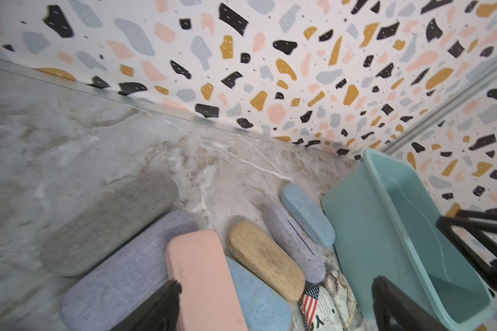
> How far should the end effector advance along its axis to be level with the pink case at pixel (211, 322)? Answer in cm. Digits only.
7
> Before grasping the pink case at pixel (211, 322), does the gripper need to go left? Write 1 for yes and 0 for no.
1
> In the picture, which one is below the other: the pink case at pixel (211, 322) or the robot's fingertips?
the pink case at pixel (211, 322)
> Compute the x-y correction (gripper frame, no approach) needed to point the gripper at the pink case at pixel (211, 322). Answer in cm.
left by 7, down by 15
